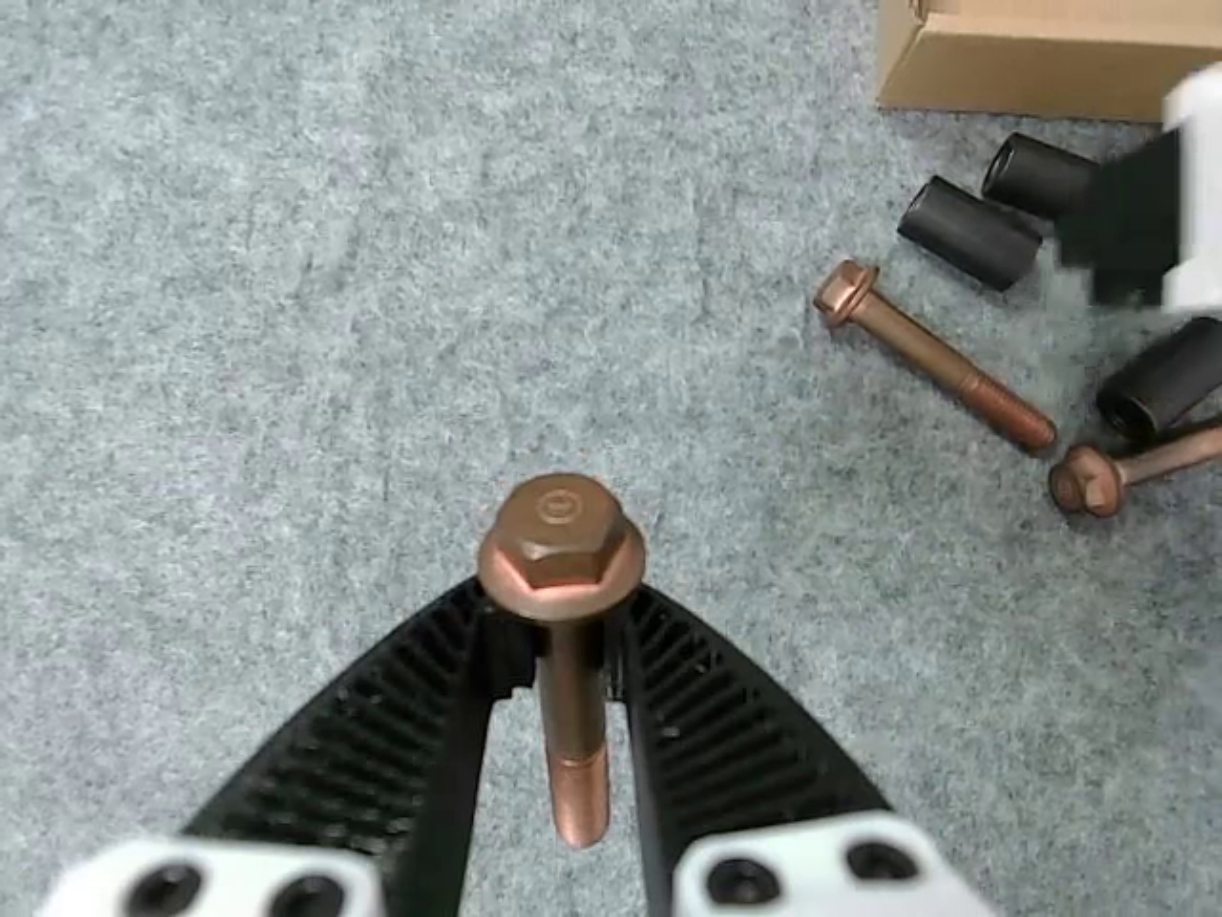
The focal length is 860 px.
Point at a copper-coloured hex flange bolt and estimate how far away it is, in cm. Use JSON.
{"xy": [846, 297], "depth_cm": 23.1}
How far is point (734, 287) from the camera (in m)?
0.25
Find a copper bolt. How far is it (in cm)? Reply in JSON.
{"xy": [1089, 482], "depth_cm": 22.1}
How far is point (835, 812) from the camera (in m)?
0.08
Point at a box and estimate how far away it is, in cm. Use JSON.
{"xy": [1054, 58], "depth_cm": 22.1}
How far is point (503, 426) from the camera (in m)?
0.25
